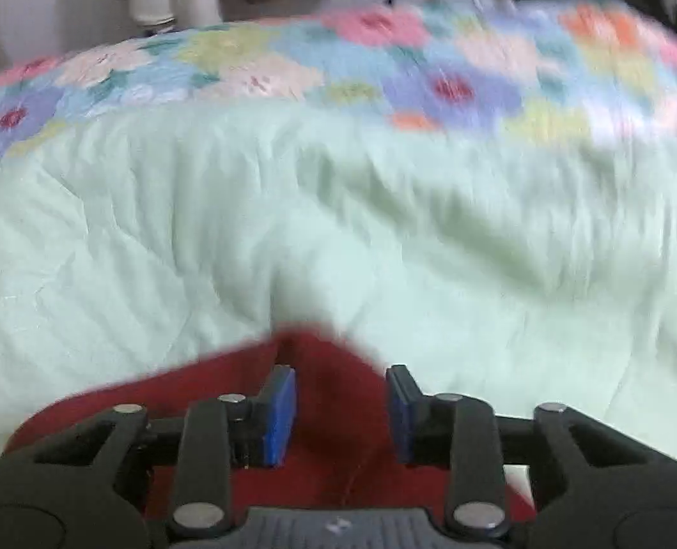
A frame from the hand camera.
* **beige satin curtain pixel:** no beige satin curtain in this image
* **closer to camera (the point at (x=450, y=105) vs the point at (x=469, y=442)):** the point at (x=469, y=442)
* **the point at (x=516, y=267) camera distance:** 0.306 metres
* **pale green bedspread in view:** true
